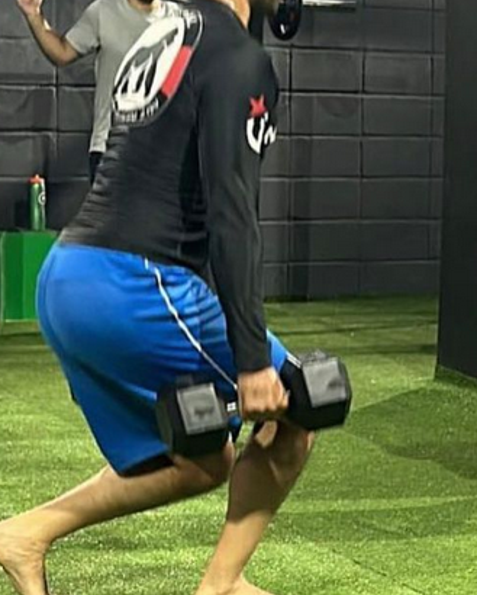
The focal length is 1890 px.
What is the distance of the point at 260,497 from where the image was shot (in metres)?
3.39

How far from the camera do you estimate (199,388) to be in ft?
10.2

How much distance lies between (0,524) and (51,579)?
328mm

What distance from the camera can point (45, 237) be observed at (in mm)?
8025

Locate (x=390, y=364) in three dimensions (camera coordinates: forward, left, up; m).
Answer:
(7.04, -0.57, -0.25)

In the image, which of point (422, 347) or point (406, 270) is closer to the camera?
point (422, 347)

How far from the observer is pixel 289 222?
30.7 feet

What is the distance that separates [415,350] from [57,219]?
6.72ft

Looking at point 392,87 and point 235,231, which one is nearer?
point 235,231

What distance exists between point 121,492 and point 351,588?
2.10 ft

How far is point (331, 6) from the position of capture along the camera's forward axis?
8.25 meters

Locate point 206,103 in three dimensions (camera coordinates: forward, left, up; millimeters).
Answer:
(3081, 52, 317)

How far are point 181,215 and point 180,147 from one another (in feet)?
0.41

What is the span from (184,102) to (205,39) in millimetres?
110

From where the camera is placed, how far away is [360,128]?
949 centimetres

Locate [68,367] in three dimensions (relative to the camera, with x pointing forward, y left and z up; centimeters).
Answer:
(327, 29, -12)

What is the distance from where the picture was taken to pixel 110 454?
3329 millimetres

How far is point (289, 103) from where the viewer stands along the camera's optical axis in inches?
366

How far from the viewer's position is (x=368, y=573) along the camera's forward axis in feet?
12.8

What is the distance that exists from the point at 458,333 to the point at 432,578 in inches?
105

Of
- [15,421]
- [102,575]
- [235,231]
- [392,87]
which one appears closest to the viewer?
[235,231]

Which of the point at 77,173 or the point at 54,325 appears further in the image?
the point at 77,173

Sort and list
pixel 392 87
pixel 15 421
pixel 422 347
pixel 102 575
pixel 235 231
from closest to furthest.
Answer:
1. pixel 235 231
2. pixel 102 575
3. pixel 15 421
4. pixel 422 347
5. pixel 392 87
